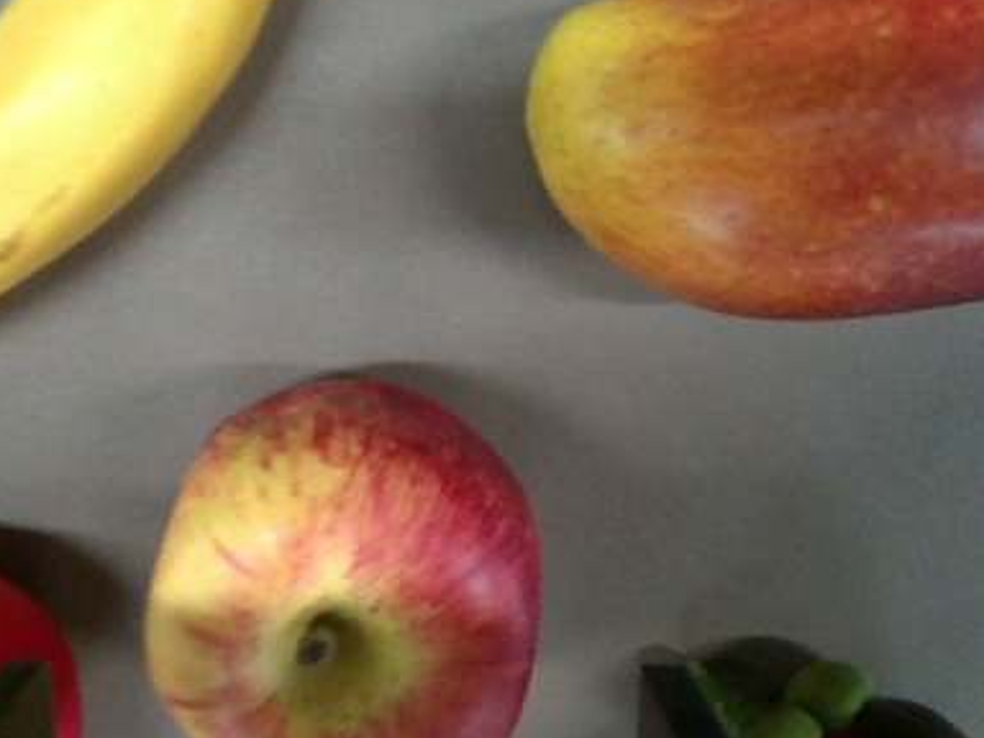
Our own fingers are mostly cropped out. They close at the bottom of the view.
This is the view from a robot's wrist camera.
Q1. Which do the jaws come closer to, the apple at [344, 588] or the banana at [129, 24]?
A1. apple

